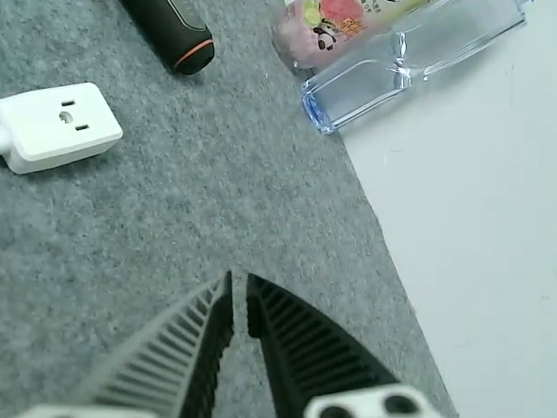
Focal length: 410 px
(1) Need the closer of the white outlet block near (50, 134) and the point at (179, 344) to the camera.
Solution: The nearer one is the point at (179, 344).
(2) What is the depth value of the point at (168, 302)?
Solution: About 21.4 centimetres.
(3) Where along the depth axis is the point at (209, 10), counting from the camera?
Solution: The depth is 35.8 centimetres.
(4) How much distance separates the camera from the point at (342, 278)?
Solution: It's roughly 36.7 centimetres from the lens.
(5) The point at (58, 11) is how far from the camera?
Solution: 22.8 centimetres from the camera.
(6) Depth to the point at (464, 343), please.
Solution: Somewhere near 45.6 centimetres.
